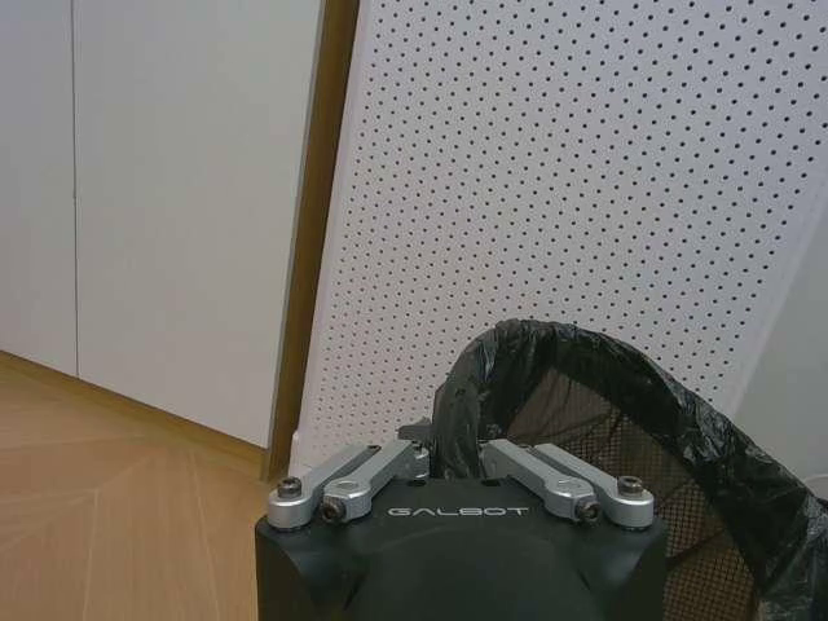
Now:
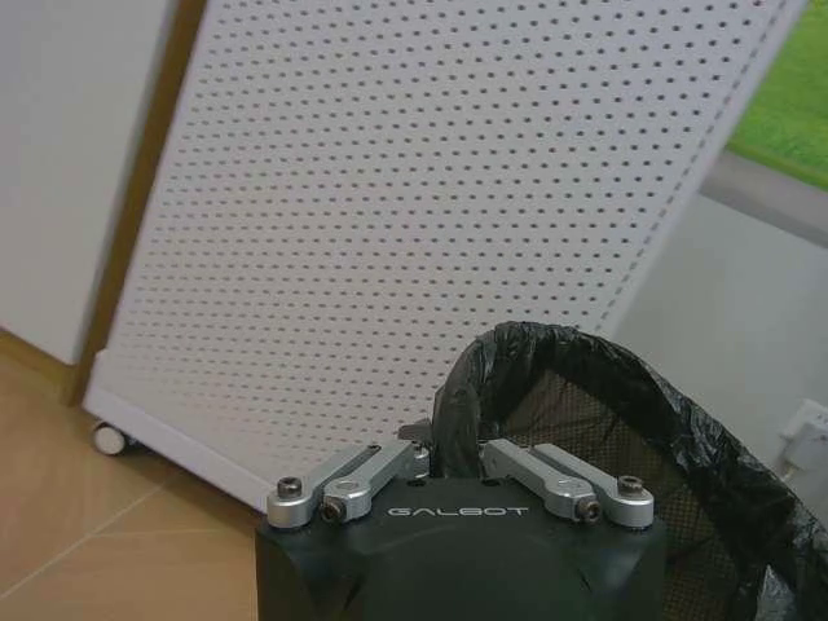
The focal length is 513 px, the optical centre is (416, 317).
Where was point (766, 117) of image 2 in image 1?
out of view
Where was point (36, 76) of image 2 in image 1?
[202, 220]
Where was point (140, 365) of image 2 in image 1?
[332, 441]
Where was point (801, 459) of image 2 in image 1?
out of view
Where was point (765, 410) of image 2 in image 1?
out of view
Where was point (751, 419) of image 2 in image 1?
out of view
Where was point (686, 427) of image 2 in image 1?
on the gripper
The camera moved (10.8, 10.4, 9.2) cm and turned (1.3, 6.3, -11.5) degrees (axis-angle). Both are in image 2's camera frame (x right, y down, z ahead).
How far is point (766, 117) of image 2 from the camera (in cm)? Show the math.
Same point in image 1: out of view, so can't triangulate
Depth by eye ≈ 89.2 cm
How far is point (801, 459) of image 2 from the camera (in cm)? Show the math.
Same point in image 1: out of view, so can't triangulate
Depth by eye ≈ 95.0 cm
